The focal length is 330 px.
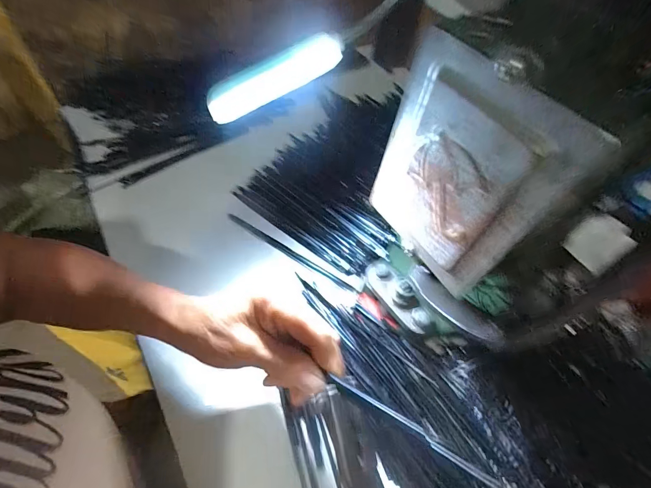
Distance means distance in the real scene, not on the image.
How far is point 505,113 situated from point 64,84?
617mm

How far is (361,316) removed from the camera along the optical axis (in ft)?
1.137

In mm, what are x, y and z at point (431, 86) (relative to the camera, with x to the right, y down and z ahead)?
(51, -76, 160)

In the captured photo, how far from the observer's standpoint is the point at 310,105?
0.540m

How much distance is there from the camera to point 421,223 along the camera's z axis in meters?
0.199

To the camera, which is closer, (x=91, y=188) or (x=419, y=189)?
(x=419, y=189)

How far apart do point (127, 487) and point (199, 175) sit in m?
0.343

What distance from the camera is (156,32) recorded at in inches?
20.44

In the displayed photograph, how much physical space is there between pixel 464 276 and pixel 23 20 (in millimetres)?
657

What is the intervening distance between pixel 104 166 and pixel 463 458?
51.5 cm

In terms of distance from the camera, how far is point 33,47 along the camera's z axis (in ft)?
1.530

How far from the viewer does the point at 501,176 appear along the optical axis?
0.144 m

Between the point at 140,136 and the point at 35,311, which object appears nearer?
the point at 35,311

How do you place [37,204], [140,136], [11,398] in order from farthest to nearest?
[37,204] > [140,136] > [11,398]

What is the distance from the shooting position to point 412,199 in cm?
19.8

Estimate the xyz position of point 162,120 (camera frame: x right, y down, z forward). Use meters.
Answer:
(-0.239, -0.181, 0.485)

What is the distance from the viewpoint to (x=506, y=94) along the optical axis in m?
0.131

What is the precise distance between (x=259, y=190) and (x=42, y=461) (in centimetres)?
31.7

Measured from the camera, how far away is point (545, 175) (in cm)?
13.0

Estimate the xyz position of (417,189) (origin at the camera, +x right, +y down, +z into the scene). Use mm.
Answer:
(53, -32, 191)

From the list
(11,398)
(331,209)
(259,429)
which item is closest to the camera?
(11,398)

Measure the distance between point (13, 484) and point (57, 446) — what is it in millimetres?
25
